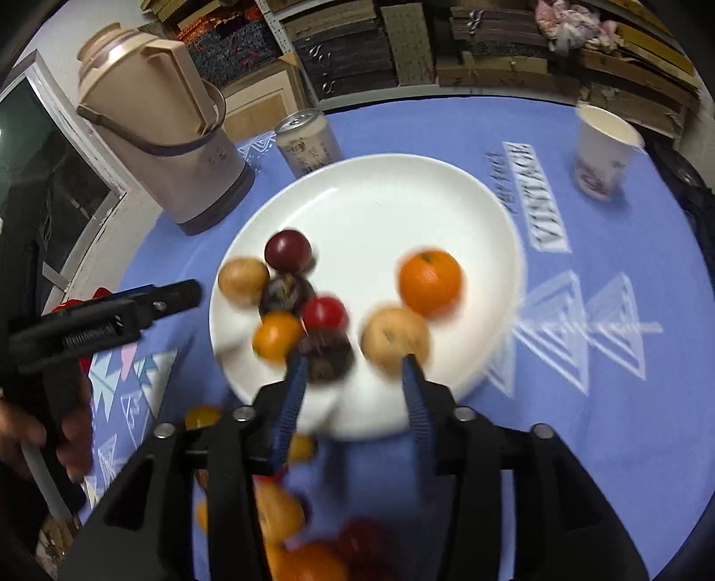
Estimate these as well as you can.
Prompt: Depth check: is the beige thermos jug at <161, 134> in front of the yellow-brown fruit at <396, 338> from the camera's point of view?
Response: No

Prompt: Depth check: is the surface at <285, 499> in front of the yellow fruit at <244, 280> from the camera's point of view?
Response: Yes

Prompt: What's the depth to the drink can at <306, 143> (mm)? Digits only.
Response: 255

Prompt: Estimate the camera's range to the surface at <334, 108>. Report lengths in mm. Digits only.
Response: 1079

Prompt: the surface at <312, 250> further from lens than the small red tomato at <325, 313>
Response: Yes

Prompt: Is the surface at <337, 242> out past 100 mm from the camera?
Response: Yes

